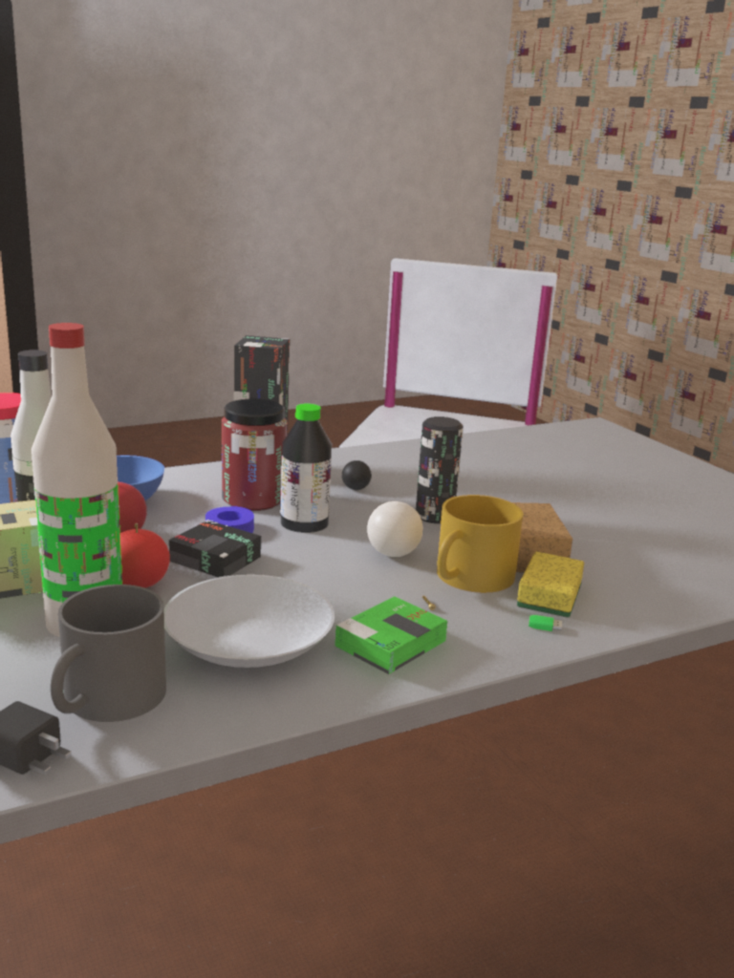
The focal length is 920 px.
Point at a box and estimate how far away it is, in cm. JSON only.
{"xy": [391, 634], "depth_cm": 89.7}
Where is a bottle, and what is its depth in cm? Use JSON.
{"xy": [306, 473], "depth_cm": 113.9}
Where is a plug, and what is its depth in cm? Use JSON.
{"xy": [544, 623], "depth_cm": 96.7}
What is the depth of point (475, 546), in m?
1.023
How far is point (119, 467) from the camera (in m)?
1.266
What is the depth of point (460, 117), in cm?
393.8
